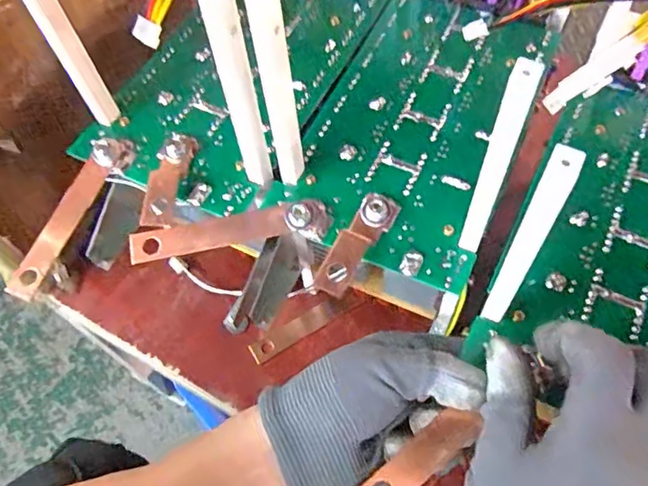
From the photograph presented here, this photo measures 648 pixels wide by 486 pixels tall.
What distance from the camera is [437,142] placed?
0.352 meters

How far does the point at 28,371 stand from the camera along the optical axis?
3.171ft

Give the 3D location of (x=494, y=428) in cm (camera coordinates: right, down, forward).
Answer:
(7.3, 8.0, 23.3)

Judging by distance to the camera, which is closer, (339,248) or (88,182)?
(339,248)

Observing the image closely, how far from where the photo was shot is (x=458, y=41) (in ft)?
1.307

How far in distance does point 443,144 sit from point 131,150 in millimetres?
202

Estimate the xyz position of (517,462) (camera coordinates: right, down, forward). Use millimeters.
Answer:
(78, 88, 217)

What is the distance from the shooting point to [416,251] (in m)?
0.314

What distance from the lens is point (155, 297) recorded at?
1.619ft

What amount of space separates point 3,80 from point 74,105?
5.9cm

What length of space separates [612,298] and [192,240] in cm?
24.0

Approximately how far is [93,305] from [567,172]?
1.415 ft

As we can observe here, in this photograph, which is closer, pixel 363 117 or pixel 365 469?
pixel 365 469

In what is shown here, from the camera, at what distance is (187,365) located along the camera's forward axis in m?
0.465

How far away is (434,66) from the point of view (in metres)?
0.386

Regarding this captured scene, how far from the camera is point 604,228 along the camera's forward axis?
0.312 meters

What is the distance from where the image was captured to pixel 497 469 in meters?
0.222

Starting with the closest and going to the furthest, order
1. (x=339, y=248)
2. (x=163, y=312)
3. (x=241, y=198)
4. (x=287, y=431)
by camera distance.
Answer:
(x=287, y=431)
(x=339, y=248)
(x=241, y=198)
(x=163, y=312)

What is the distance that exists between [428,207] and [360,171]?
0.050 m

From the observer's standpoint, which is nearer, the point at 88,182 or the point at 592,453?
the point at 592,453

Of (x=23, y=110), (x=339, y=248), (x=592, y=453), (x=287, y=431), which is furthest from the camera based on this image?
(x=23, y=110)

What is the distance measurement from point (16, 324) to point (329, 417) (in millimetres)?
931

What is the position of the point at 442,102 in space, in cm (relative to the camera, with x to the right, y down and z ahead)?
(8.0, -9.5, 36.9)
